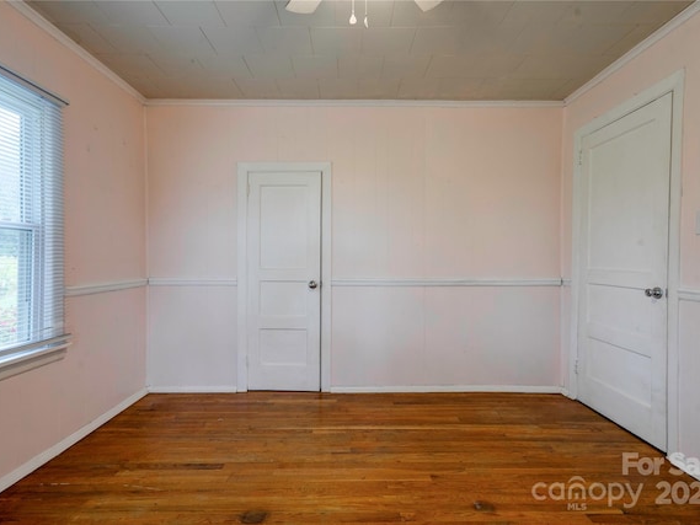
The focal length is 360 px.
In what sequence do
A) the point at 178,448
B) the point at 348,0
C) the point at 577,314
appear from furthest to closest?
the point at 577,314, the point at 178,448, the point at 348,0

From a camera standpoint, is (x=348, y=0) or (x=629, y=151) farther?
(x=629, y=151)

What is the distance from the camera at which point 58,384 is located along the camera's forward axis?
2176mm

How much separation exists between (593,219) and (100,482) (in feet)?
11.7

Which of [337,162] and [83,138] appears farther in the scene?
[337,162]

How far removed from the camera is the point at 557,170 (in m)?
3.05

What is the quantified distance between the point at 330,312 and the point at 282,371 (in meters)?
0.66

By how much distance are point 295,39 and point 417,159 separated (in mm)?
1334

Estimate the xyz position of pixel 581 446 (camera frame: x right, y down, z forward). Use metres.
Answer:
(1.42, 1.13, 2.21)

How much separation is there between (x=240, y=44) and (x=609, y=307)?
3047 mm

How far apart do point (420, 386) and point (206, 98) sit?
3.02 meters

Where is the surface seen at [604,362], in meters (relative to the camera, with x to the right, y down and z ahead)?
(1.86, 0.73, 2.62)

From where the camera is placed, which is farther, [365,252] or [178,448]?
[365,252]

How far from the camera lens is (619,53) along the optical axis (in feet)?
7.63

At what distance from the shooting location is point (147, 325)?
312 cm

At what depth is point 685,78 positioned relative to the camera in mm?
1955

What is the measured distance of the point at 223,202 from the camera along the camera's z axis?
3.10 meters

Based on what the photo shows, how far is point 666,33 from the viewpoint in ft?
6.79

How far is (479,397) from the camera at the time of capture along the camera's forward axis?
2.97 meters

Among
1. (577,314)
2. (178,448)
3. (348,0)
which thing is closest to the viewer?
(348,0)

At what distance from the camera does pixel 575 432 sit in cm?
239

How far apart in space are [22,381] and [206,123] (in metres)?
2.19

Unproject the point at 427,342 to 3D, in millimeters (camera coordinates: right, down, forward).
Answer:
(666, 685, 3109)
